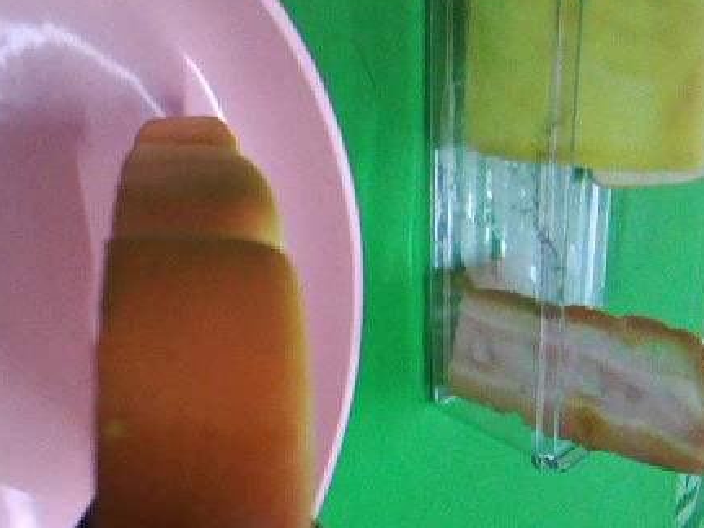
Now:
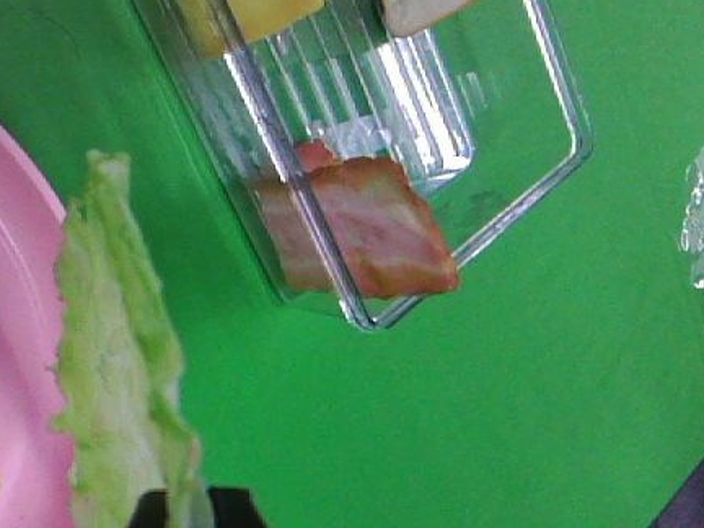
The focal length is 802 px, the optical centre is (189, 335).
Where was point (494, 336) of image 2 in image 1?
[553, 478]
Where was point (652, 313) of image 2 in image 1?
[653, 488]
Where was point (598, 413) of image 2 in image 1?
out of view
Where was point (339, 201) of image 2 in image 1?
[590, 346]
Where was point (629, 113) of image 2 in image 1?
[699, 307]
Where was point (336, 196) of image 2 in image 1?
[588, 339]
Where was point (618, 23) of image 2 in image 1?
out of view
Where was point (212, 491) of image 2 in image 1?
on the gripper
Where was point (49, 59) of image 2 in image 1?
[348, 100]
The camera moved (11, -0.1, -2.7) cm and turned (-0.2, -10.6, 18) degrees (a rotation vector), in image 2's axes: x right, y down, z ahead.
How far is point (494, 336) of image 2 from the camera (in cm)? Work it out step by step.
Match in image 1: (553, 478)
Lens distortion: small
Corrected for the turn = (553, 478) rotated by (0.2, 10.6, -18) degrees = (779, 333)
Parallax in x = 779 - 494 = 285 px
Pixels from centre = 779 - 189 = 590 px
Depth = (focal length * move right - pixels from centre * move ahead) / parallax = (802 * 11 - 590 * (-2.7)) / 285 = (8822 - (-1593)) / 285 = 10415 / 285 = 36.5 cm
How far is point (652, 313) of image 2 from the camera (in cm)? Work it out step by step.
Match in image 1: (653, 488)
Lens distortion: small
Corrected for the turn = (653, 488) rotated by (0.2, 10.6, -18) degrees = (905, 309)
Parallax in x = 905 - 652 = 253 px
Pixels from centre = 905 - 189 = 716 px
Depth = (focal length * move right - pixels from centre * move ahead) / parallax = (802 * 11 - 716 * (-2.7)) / 253 = (8822 - (-1933.2)) / 253 = 10755.2 / 253 = 42.5 cm
